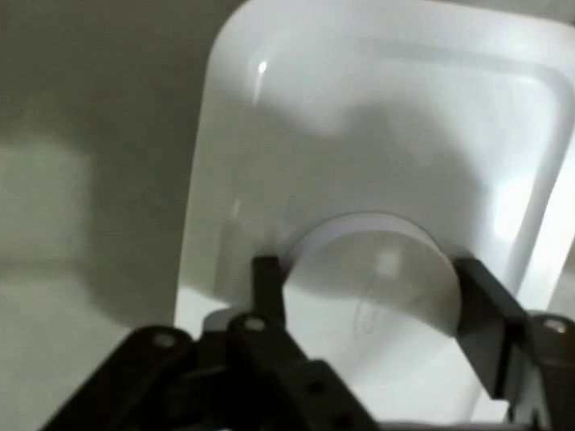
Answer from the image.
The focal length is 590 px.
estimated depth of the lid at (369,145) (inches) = 6
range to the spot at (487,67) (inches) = 6
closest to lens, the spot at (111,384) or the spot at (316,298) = spot at (111,384)
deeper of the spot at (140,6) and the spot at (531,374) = spot at (140,6)
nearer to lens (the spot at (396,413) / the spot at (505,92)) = spot at (505,92)
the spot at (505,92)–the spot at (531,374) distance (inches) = 3
